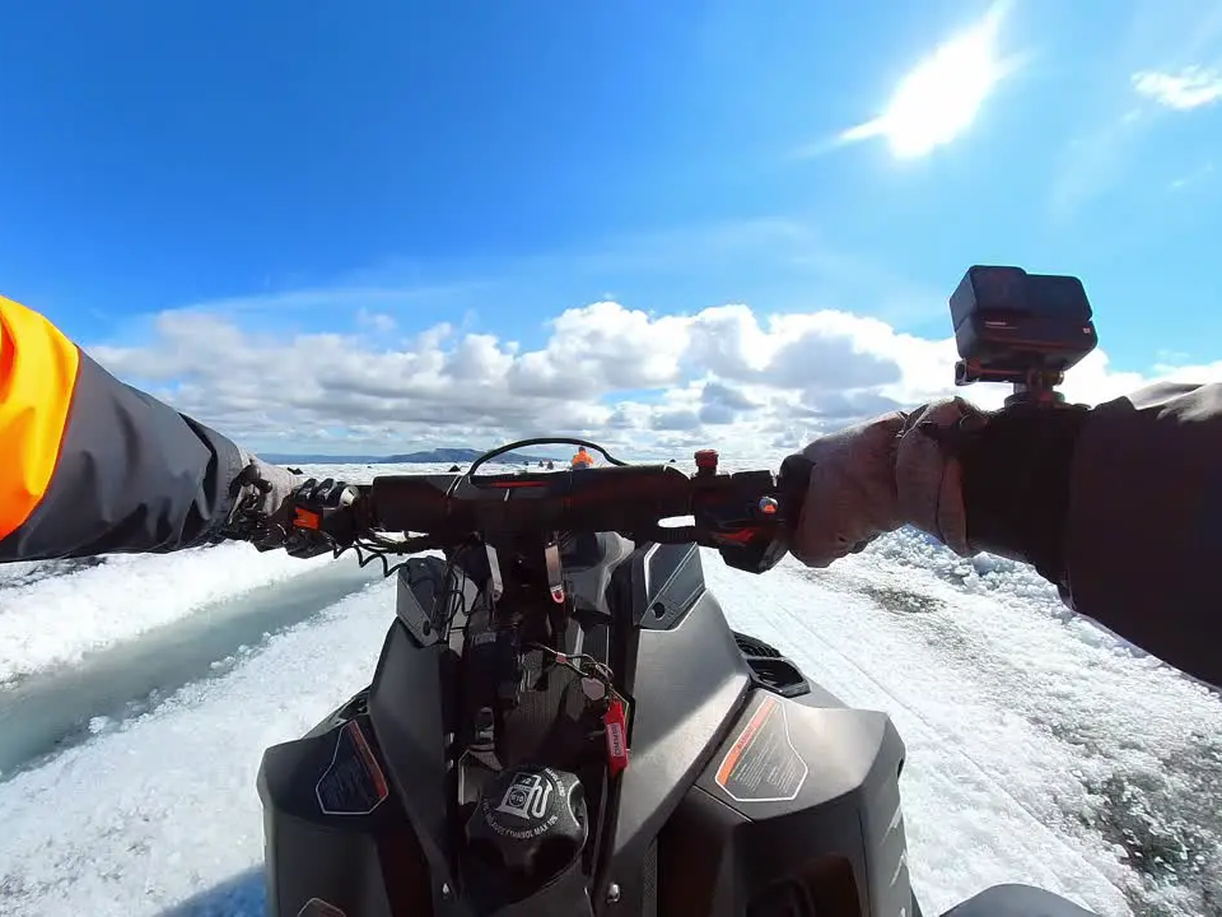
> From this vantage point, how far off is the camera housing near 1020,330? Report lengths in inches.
Looks like 20 inches.
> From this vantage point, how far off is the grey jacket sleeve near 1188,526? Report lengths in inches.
Looks like 17 inches.
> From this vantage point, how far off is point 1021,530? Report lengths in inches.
Looks like 20 inches.
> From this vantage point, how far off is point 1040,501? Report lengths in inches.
Looks like 19 inches.
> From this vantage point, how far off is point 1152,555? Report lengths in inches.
Looks like 17 inches.
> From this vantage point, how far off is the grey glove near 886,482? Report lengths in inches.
Looks like 22 inches.
